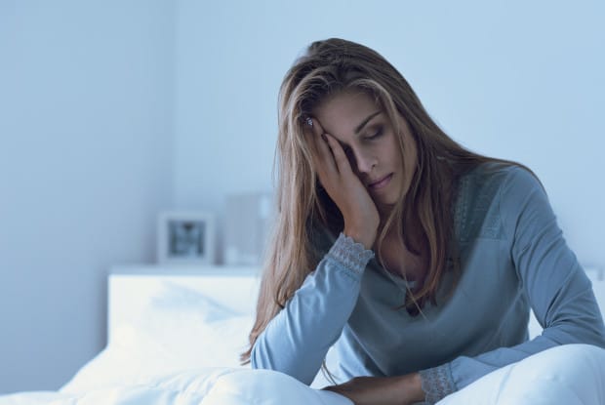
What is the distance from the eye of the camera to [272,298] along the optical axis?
1393 millimetres

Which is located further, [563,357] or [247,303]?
[247,303]

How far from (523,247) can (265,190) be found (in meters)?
1.69

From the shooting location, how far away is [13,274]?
2506mm

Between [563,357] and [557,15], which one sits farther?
[557,15]

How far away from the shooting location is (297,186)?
136cm

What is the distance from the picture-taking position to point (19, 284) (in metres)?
2.53

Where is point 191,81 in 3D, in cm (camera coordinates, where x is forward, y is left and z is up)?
(313, 46, 50)

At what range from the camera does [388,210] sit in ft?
4.63

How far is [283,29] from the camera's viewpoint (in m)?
2.85

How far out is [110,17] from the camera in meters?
2.88

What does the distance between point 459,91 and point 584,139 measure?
418 millimetres

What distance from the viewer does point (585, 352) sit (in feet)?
2.91

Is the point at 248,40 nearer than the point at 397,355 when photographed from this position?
No

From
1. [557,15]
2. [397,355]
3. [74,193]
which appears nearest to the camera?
[397,355]

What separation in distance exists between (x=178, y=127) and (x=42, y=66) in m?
0.70

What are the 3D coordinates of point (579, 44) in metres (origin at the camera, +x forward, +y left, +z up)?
(2.21, -0.81, 0.46)

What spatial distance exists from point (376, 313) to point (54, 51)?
1783mm

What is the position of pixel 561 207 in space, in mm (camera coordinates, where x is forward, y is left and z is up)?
(2250, -771, -15)

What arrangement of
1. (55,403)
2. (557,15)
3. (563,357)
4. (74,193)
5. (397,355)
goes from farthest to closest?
1. (74,193)
2. (557,15)
3. (397,355)
4. (55,403)
5. (563,357)

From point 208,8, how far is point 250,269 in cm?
117

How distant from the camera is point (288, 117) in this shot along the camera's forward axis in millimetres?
1319

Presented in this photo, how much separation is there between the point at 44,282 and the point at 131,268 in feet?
0.97
